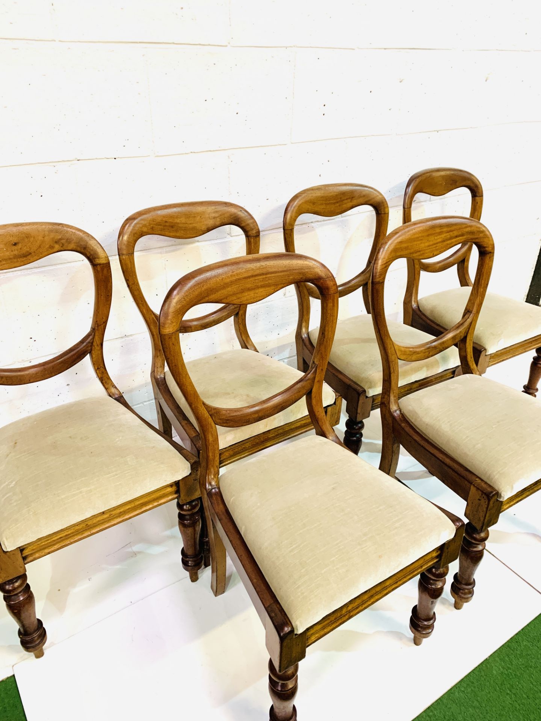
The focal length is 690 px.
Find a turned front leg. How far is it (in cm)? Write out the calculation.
Location: (468, 564)
Edge pixels: (457, 608), (476, 528)
Size in pixels = sqrt((476 - 457)^2 + (608 - 528)^2) = 82 px
Real size ≈ 19.3 cm
Distance = focal length * real size / size in pixels = 690 * 19.3 / 82 = 162.4 cm
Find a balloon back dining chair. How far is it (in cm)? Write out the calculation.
Location: (222, 365)
Edge pixels: (162, 207), (254, 451)
Size in pixels = sqrt((254 - 162)^2 + (451 - 207)^2) = 261 px
Real size ≈ 64.8 cm
Distance = focal length * real size / size in pixels = 690 * 64.8 / 261 = 171.3 cm
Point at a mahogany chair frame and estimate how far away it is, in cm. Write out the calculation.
Location: (305, 345)
Edge pixels: (329, 185), (357, 453)
Size in pixels = sqrt((357 - 329)^2 + (453 - 185)^2) = 269 px
Real size ≈ 75.1 cm
Distance = focal length * real size / size in pixels = 690 * 75.1 / 269 = 192.6 cm
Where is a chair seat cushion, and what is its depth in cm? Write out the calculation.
Location: (326, 524)
Edge pixels: (224, 498), (438, 546)
Size in pixels = sqrt((438 - 224)^2 + (546 - 498)^2) = 219 px
Real size ≈ 43.4 cm
Distance = focal length * real size / size in pixels = 690 * 43.4 / 219 = 136.7 cm
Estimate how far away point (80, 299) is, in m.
1.78
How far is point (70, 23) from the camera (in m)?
1.50
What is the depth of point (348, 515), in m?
1.36
